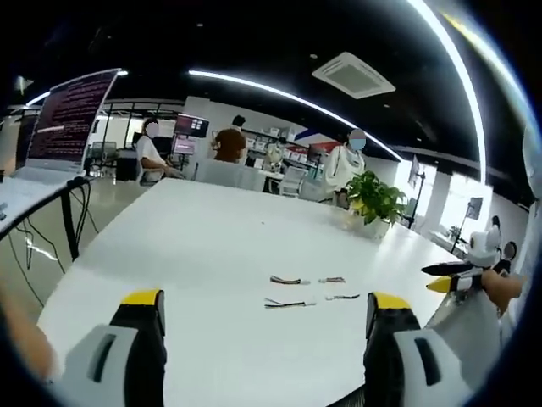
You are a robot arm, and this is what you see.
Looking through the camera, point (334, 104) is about 3.69m away.
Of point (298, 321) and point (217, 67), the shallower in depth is point (298, 321).
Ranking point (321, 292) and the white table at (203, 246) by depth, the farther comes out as the white table at (203, 246).
